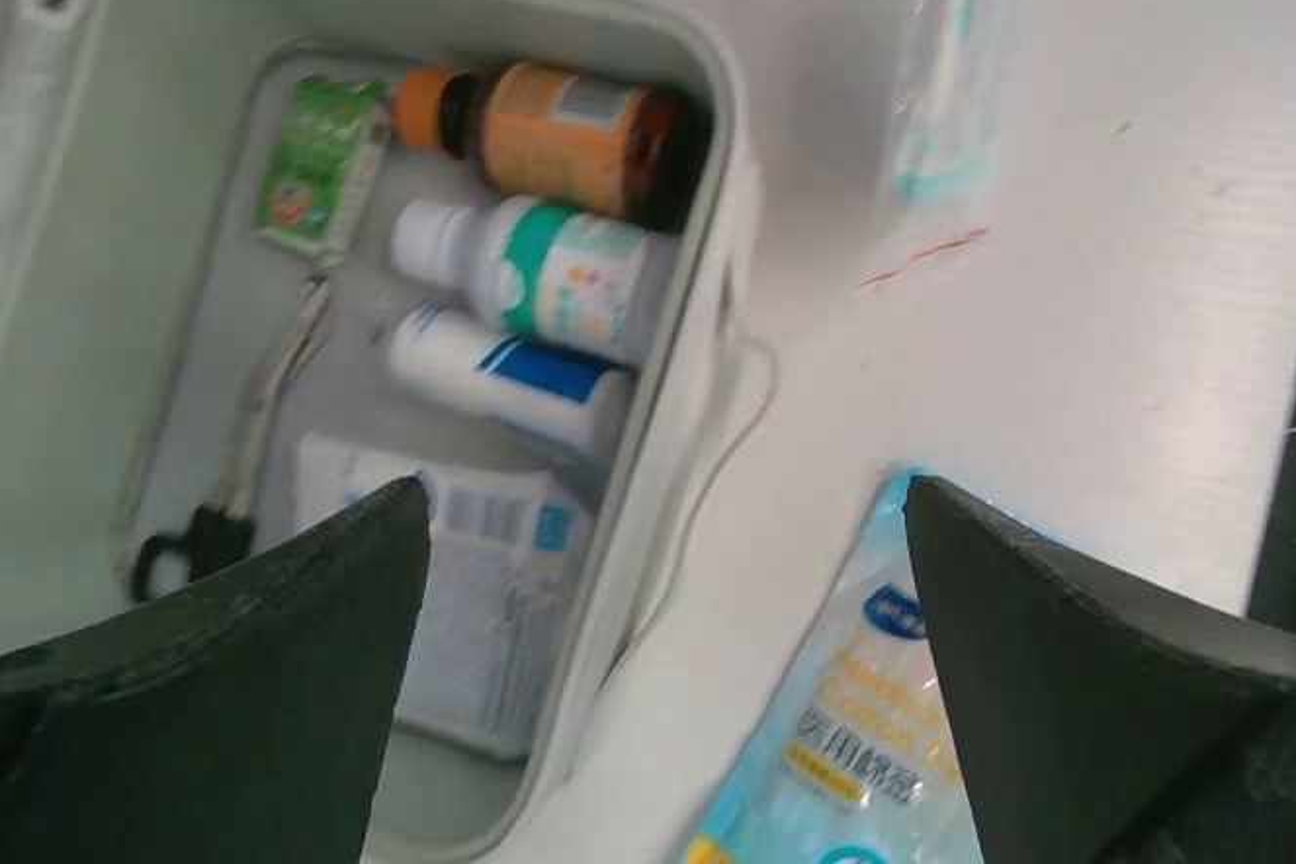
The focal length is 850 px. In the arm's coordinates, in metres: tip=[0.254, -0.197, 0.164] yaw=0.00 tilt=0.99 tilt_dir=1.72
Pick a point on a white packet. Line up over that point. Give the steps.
White packet: at (509, 520)
Where the gripper would land: (766, 489)
Offset right in the picture ≈ -0.085 m
Offset up in the picture ≈ -0.010 m
Picture right, in the arm's axes = (cos(yaw), sin(yaw)) = (cos(0.00), sin(0.00)) = (1.000, 0.000)
Picture up, in the arm's axes = (-sin(yaw), cos(yaw)) = (0.000, 1.000)
Move = offset right · picture right + offset up · picture up = -0.085 · (1.000, 0.000) + (-0.010) · (0.000, 1.000) = (-0.085, -0.010) m
Goal = tip + move = (0.254, -0.197) + (-0.085, -0.010) = (0.169, -0.207) m
Length of the move = √((-0.085)² + (-0.010)²) = 0.086 m
Lined up before the move (within 0.02 m)? 0.086 ≥ 0.02, so no
